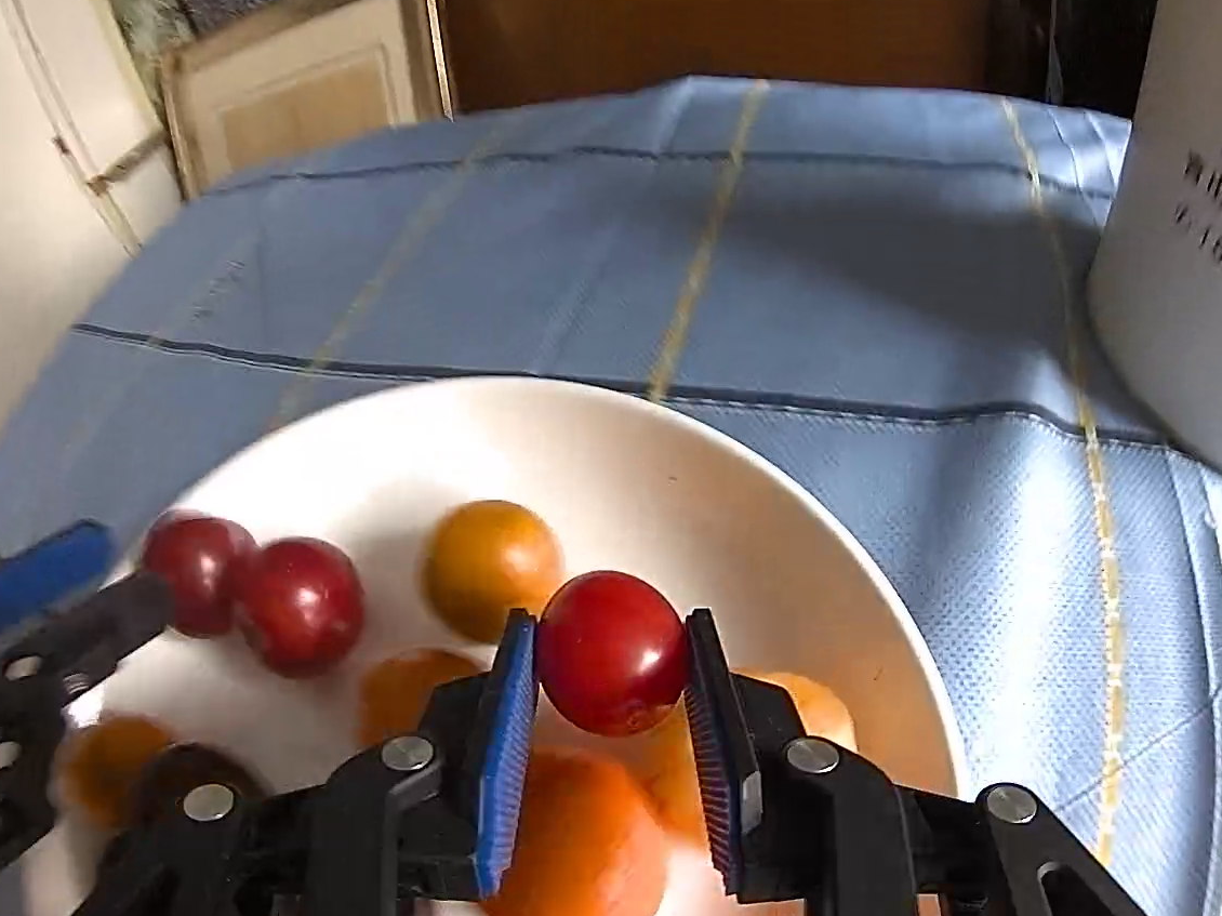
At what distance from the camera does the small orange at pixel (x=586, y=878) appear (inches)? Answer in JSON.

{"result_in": 3.9}

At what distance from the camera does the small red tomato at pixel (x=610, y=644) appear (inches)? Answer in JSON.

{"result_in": 4.4}

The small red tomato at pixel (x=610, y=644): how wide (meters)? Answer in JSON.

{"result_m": 0.029}

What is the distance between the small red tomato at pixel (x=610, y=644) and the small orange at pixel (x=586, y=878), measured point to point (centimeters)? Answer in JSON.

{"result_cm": 4.3}

